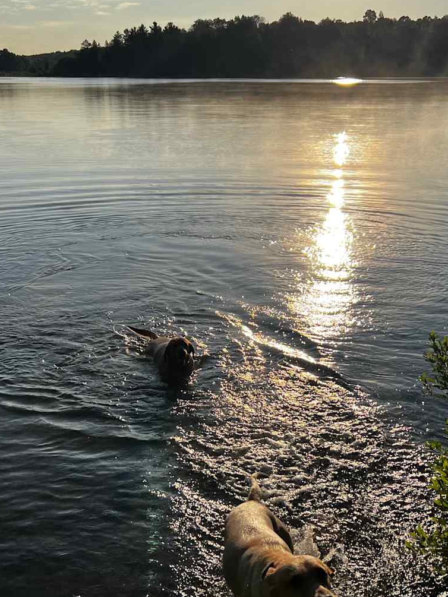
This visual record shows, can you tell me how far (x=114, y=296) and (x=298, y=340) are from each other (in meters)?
4.42

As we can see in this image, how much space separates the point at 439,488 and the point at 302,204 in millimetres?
17971

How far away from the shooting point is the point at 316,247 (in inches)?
722

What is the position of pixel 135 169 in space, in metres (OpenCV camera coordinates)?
(-3.64, -5.30, 29.93)

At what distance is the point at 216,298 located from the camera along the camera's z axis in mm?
14814

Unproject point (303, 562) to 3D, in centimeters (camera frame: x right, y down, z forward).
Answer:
(53, 177, 455)

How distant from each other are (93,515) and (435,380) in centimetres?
416

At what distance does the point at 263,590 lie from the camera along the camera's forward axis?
4804mm

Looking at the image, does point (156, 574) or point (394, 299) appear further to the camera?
point (394, 299)

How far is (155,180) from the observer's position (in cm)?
2736

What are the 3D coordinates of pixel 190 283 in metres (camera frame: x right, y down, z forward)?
(-0.74, -0.31, 15.81)

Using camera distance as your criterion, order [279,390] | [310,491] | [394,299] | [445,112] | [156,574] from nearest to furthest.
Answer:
[156,574]
[310,491]
[279,390]
[394,299]
[445,112]

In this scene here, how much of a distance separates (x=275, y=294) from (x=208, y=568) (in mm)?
8700

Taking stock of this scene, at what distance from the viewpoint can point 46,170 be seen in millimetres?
29819

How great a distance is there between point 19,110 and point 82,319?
55.4m

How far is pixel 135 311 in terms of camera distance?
14.1 m

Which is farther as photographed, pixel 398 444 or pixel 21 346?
pixel 21 346

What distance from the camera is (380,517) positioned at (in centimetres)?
753

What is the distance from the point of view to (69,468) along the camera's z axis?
8.77m

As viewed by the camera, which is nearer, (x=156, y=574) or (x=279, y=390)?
(x=156, y=574)

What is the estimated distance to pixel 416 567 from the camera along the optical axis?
22.2ft

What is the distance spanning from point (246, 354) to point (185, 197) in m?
13.2

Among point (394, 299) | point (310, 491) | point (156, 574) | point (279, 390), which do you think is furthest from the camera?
point (394, 299)
